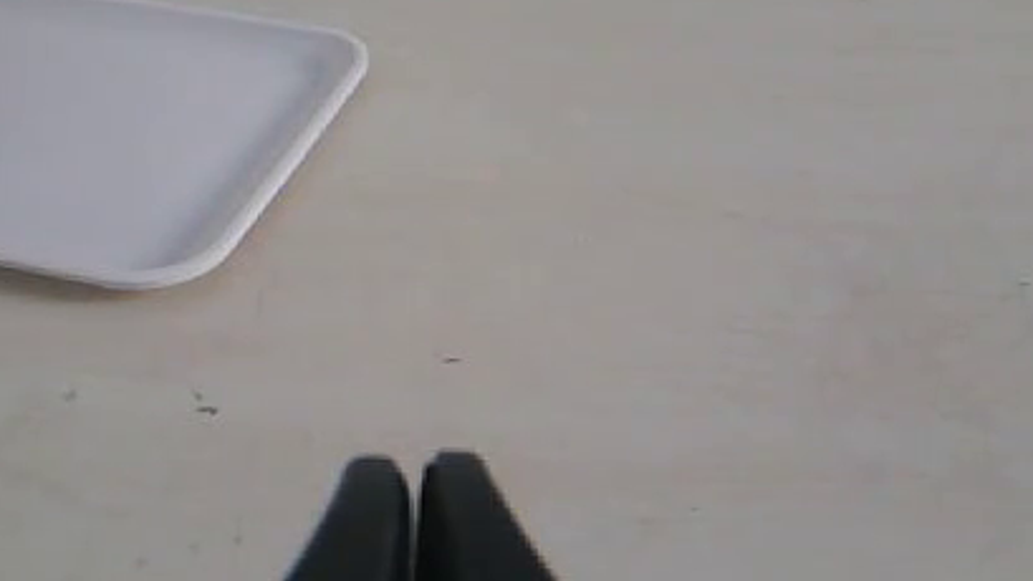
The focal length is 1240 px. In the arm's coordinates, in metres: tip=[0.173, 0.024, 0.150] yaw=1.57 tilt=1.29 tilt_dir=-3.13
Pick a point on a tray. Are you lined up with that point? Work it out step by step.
Tray: at (3, 125)
Where the gripper would land if lowered straight down: below the image
Error right in the image ≈ -0.179 m
Error up in the image ≈ 0.362 m
Image right, in the arm's axes = (cos(yaw), sin(yaw)) = (cos(1.57), sin(1.57)) = (0.001, 1.000)
Image up, in the arm's axes = (-sin(yaw), cos(yaw)) = (-1.000, 0.001)
Move = error right × image right + error up × image up = -0.179 × (0.001, 1.000) + 0.362 × (-1.000, 0.001) = (-0.362, -0.179) m
Goal = tip + move = (0.173, 0.024) + (-0.362, -0.179) = (-0.189, -0.155) m
Length of the move = √((-0.362)² + (-0.179)²) = 0.404 m
Lined up (within 0.02 m)? 0.404 ≥ 0.02, so no
